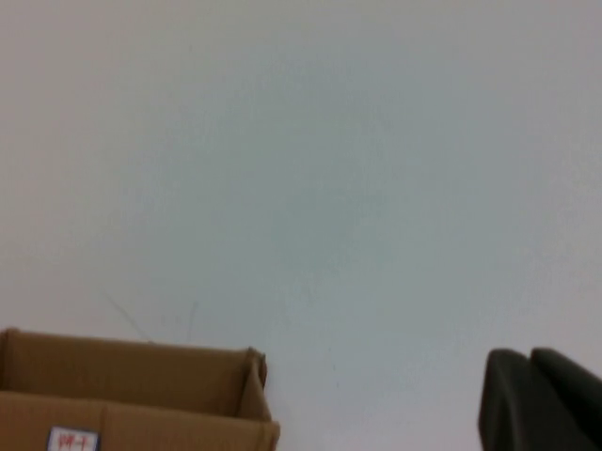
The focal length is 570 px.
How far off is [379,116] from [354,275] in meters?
0.16

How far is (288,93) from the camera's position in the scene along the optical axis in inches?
22.13

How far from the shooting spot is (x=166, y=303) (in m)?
0.60

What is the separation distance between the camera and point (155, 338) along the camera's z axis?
594 mm

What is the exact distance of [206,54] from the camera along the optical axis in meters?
0.56

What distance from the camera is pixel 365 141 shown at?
0.57 meters

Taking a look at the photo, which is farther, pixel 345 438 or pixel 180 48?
pixel 345 438

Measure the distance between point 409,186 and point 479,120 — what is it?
9.1 cm

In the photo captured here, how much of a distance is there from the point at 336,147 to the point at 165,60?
0.19 metres

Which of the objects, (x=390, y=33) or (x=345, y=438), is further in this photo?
(x=345, y=438)

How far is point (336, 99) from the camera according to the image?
22.11 inches

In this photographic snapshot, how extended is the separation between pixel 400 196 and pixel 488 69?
14.7 cm

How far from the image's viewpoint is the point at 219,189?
57.8 centimetres

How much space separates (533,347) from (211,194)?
14.34 inches

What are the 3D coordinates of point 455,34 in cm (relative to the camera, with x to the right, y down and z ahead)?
(15.0, -19.5, 55.1)

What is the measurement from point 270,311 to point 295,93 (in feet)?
0.73

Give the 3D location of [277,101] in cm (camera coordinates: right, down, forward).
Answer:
(-2.1, -13.4, 56.4)

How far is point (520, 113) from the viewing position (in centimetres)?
55.6

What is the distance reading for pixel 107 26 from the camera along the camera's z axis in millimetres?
562

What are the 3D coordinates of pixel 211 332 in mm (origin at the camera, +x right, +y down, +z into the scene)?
(-93, 100, 602)
